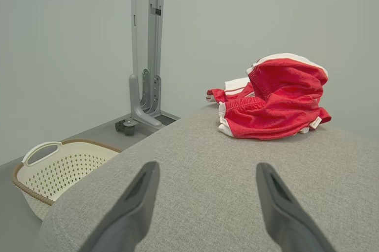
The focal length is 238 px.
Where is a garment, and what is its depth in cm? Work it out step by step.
Pixel: (276, 99)
Edges: (218, 108), (323, 86)
Apparent span = sqrt((323 - 218)^2 + (108 - 86)^2) = 107 px
Actual span: about 18.0 cm
Distance = focal length * actual span / apparent span = 238 * 18.0 / 107 = 40.0 cm
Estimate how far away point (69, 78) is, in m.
0.746
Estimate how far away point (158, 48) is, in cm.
98.7
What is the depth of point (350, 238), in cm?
24.5
